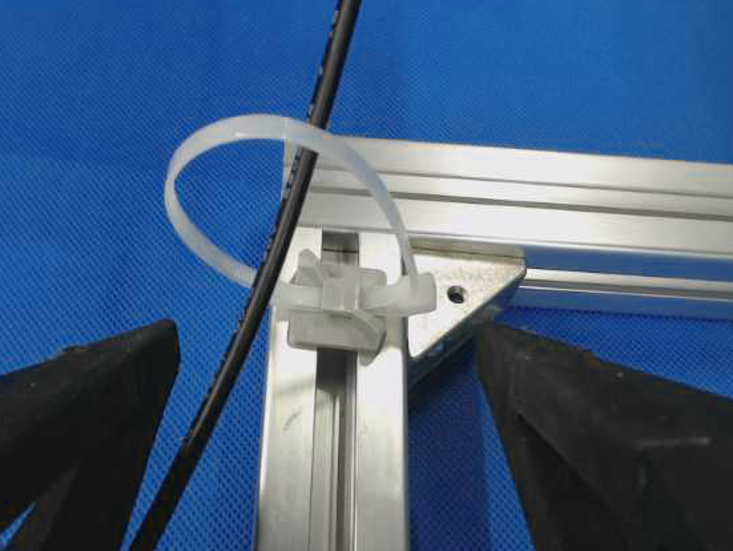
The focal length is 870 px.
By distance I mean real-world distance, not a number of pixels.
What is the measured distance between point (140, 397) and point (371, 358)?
5.7 centimetres

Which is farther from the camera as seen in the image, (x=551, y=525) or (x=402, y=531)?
(x=402, y=531)

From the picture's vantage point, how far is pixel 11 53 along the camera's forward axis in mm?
255

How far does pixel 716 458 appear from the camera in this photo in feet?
0.299

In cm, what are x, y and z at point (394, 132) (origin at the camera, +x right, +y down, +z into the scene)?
(0.8, -4.1, 25.3)

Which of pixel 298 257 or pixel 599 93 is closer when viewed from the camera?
pixel 298 257

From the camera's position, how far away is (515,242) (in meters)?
0.200

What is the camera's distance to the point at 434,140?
9.94 inches

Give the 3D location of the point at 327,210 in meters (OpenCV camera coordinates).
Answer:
(-0.009, -0.015, 0.198)

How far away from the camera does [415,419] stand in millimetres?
203

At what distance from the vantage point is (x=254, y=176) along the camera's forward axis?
239 millimetres

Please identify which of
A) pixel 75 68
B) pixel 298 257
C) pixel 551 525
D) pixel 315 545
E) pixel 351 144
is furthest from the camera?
pixel 75 68

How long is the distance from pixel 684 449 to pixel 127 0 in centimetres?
23.5

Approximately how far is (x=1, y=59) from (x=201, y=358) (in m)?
0.118

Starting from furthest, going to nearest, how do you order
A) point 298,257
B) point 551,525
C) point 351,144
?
point 351,144 > point 298,257 > point 551,525

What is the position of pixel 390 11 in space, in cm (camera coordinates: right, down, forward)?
(0.8, -8.5, 28.1)

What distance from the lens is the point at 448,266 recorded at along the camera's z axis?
19.9 cm

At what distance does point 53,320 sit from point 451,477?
102mm

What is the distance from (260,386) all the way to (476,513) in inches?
2.27

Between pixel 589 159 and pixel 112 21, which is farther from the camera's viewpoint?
pixel 112 21

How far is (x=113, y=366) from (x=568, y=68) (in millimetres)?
197

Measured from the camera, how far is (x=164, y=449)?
0.194 m

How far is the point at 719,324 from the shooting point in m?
0.228
